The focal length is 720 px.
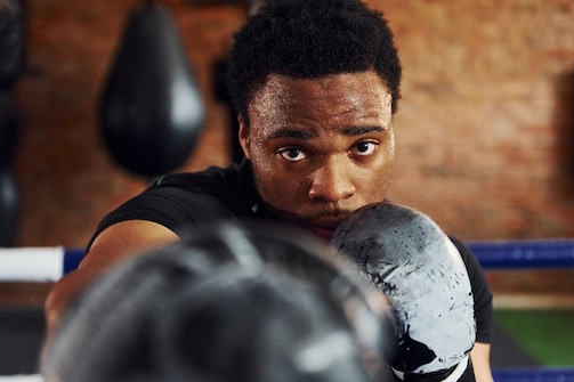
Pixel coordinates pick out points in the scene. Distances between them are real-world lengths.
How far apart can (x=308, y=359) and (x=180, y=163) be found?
3230mm

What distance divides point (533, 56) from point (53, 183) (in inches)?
135

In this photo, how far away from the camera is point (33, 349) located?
3.72 meters

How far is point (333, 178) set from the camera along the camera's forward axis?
1.01 m

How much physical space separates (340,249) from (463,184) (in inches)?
172

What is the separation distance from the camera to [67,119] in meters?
4.81

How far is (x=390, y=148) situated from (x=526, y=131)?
14.0 ft

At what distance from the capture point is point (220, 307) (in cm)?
48

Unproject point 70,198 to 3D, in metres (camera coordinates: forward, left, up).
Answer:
(4.85, 1.46, -0.05)

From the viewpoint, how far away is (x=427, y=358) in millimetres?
805

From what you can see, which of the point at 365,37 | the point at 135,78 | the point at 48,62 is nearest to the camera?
the point at 365,37

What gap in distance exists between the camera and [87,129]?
4.83 m

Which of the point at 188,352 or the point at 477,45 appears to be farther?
the point at 477,45

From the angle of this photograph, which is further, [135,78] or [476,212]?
[476,212]

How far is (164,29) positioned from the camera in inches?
142

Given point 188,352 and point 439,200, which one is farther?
point 439,200

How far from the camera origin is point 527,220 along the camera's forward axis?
5114mm

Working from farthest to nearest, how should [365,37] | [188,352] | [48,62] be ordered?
[48,62]
[365,37]
[188,352]

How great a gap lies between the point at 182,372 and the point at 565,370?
65.5 inches

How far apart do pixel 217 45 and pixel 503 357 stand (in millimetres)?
2723

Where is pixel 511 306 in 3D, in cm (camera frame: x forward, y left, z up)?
(503, -159, -82)

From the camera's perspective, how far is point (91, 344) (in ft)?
1.61

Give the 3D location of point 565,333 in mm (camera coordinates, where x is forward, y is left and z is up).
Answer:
(4327, -1699, -870)
